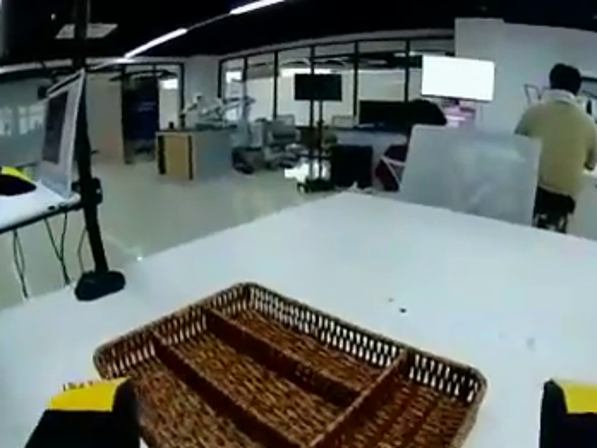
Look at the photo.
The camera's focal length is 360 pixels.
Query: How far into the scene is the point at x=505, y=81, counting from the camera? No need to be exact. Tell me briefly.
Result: Measured from the camera, the point at x=505, y=81 is 377 centimeters away.
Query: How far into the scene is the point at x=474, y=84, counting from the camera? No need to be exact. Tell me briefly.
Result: Measured from the camera, the point at x=474, y=84 is 273 centimeters away.
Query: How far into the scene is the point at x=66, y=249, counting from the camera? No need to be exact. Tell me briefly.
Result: Measured from the camera, the point at x=66, y=249 is 292 centimeters away.
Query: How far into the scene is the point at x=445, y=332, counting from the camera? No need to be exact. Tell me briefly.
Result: Measured from the camera, the point at x=445, y=332 is 48 centimeters away.
